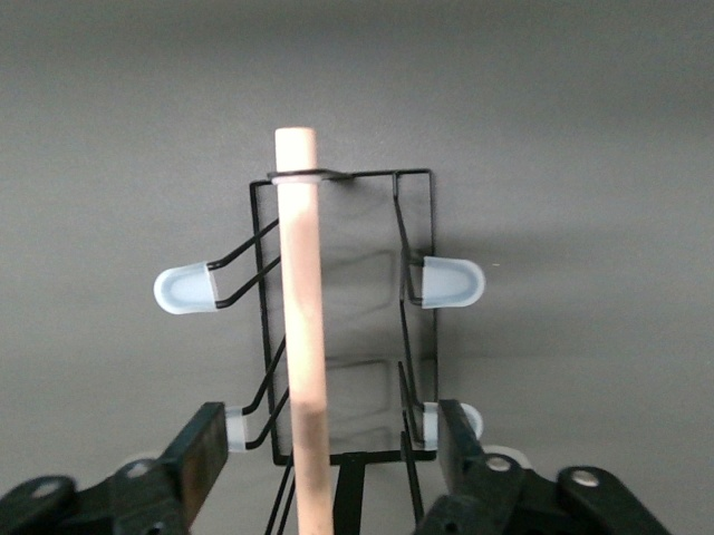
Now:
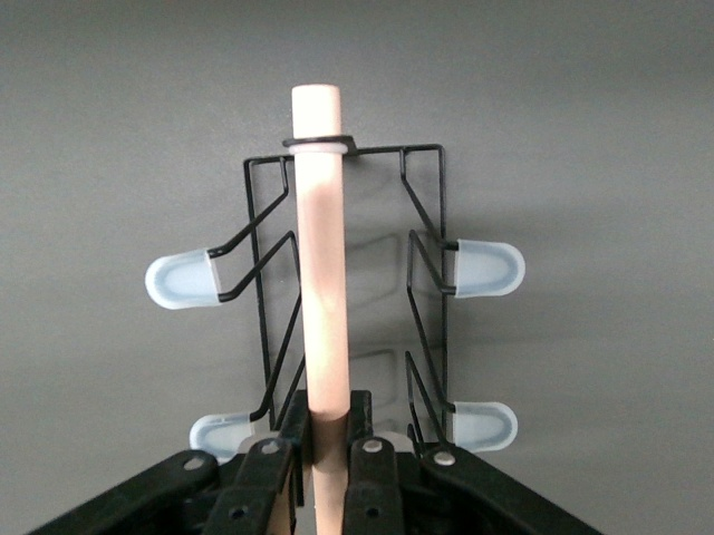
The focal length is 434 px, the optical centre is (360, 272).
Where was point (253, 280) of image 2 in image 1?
[252, 289]
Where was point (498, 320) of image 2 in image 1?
[485, 334]
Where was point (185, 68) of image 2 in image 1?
[197, 92]
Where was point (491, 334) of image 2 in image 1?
[478, 348]
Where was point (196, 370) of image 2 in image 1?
[198, 375]
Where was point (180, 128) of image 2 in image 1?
[190, 147]
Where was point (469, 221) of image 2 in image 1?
[459, 240]
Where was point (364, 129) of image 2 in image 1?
[359, 153]
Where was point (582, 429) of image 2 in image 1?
[565, 441]
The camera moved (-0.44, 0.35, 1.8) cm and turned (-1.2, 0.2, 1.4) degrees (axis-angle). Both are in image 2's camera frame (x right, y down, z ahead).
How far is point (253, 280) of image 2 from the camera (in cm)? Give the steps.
Same point in image 1: (252, 289)
Lens distortion: small
Without the rotation = (252, 289) rotated by (1.2, -0.2, -1.4) degrees = (251, 283)
Disparity in y = 283 - 280 = 3 px, too small to triangulate
Depth ≈ 31.1 cm
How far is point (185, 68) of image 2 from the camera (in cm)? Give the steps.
Same point in image 1: (197, 92)
Lens distortion: small
Without the rotation = (197, 92) rotated by (1.2, -0.2, -1.4) degrees = (189, 85)
Disparity in y = 85 - 68 = 17 px
Pixels from centre = 85 - 272 = -187 px
Depth = (focal length · move down - pixels from centre · move ahead) / disparity = (434 · 0.35 - (-187) · 1.8) / 17 = (151.9 - (-336.6)) / 17 = 488.5 / 17 = 28.7 cm
